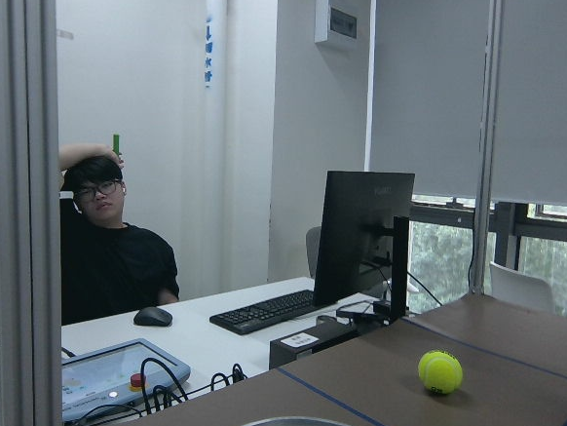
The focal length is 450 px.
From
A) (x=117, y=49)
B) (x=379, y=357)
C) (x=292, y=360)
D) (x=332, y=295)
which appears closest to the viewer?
(x=379, y=357)

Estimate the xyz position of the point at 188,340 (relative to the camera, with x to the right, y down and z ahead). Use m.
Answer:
(-0.244, 0.328, 1.162)

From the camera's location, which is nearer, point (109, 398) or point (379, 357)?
point (109, 398)

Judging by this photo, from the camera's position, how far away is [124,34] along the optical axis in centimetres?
238.2

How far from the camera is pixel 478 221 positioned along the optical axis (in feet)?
4.196

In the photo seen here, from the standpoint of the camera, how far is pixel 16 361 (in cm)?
49.7

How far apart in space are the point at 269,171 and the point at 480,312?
148.3cm

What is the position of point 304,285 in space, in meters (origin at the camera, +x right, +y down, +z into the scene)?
(0.081, 0.279, 1.753)

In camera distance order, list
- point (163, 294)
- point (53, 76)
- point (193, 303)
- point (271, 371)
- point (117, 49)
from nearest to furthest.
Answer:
1. point (53, 76)
2. point (271, 371)
3. point (193, 303)
4. point (163, 294)
5. point (117, 49)

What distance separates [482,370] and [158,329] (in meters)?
0.806

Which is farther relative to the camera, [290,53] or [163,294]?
[290,53]

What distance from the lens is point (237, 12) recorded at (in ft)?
8.389

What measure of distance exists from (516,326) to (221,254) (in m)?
1.896

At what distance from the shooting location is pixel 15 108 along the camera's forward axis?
463mm

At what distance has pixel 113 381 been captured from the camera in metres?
0.877

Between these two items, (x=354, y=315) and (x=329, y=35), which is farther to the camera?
(x=329, y=35)

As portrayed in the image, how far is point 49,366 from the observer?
518 millimetres

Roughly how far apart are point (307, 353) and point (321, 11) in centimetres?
215.8

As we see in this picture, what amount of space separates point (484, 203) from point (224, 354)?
2.651 ft

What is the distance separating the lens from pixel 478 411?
2.286 ft

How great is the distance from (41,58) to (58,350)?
32.9 cm

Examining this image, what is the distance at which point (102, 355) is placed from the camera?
0.991 m

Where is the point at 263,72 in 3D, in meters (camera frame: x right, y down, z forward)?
(-0.109, -0.763, 2.448)
